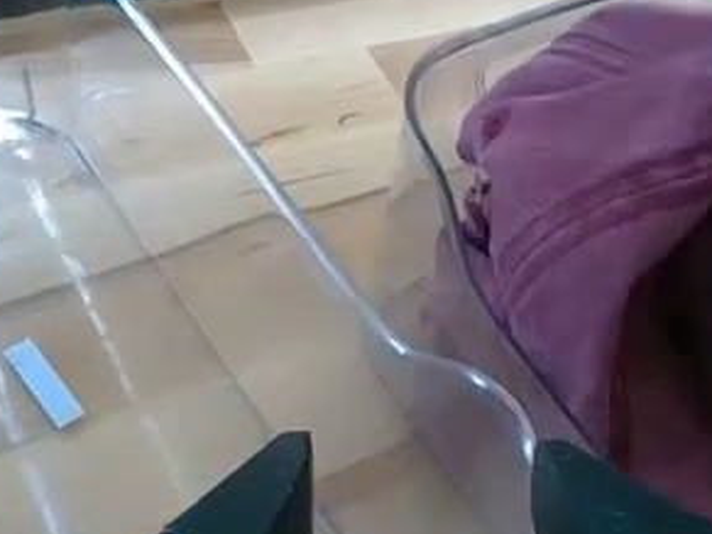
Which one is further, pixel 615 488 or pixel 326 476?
pixel 326 476

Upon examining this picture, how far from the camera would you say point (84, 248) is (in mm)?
282

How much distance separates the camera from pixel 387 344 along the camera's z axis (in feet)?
0.933

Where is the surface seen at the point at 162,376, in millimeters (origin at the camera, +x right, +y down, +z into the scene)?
(-64, 36, 261)

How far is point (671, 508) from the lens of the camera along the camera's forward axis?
0.267 feet

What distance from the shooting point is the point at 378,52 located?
37.4 cm

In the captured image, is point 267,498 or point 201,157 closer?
point 267,498

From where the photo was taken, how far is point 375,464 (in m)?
0.259

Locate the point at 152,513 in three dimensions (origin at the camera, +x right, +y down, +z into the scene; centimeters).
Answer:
(-6.1, 7.4, 23.4)

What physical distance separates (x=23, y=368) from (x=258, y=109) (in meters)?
0.146

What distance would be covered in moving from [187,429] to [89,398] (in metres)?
0.033

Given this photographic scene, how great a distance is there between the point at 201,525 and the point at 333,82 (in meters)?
0.302

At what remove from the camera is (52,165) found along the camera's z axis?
11.82 inches

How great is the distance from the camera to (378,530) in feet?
0.806

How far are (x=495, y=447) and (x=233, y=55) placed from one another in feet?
0.662

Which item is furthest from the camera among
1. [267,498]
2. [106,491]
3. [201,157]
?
[201,157]

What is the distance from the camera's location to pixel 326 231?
1.015 feet
